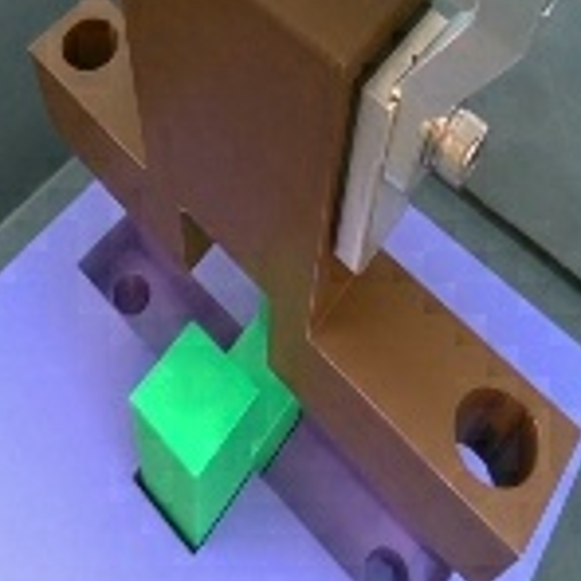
(1) Give me the direct distance from the surface at (x=480, y=21) to the surface at (x=292, y=359). (Unit: cm)
Solution: 9.3 cm
(2) Of the surface at (x=370, y=37) and the surface at (x=292, y=359), which has the smaller depth?
Solution: The surface at (x=370, y=37)
(3) So which is further, the surface at (x=480, y=21) or the surface at (x=72, y=543)?
Solution: The surface at (x=72, y=543)
(4) Could you estimate how far the surface at (x=60, y=473) is from the camera in cm?
Solution: 23.4 cm
(5) Depth estimate for the surface at (x=535, y=276), please. (Unit: cm)
Solution: 37.3 cm
(6) Checking: how far is the surface at (x=190, y=300) from my camera right now in cm?
Solution: 29.5 cm
